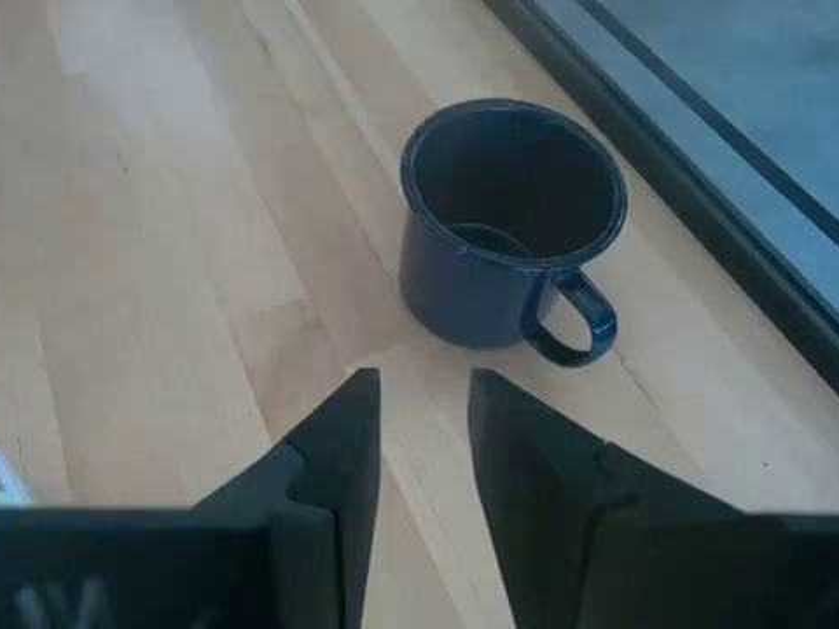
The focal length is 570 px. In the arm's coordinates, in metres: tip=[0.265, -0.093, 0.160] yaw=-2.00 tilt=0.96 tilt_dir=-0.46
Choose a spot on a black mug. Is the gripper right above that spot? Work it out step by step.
Black mug: pixel (511, 207)
Spot straight below the gripper: (376, 573)
Error right in the image ~ 0.074 m
Error up in the image ~ 0.187 m
Image right, in the arm's axes = (cos(yaw), sin(yaw)) = (cos(-2.00), sin(-2.00)) = (-0.416, -0.909)
Image up, in the arm's axes = (-sin(yaw), cos(yaw)) = (0.909, -0.416)
Move = error right * image right + error up * image up = 0.074 * (-0.416, -0.909) + 0.187 * (0.909, -0.416) = (0.139, -0.145) m
Goal = tip + move = (0.265, -0.093) + (0.139, -0.145) = (0.404, -0.238) m
Length of the move = sqrt(0.139**2 + (-0.145)**2) = 0.201 m
Lined up (within 0.02 m)? 0.201 >= 0.02, so no
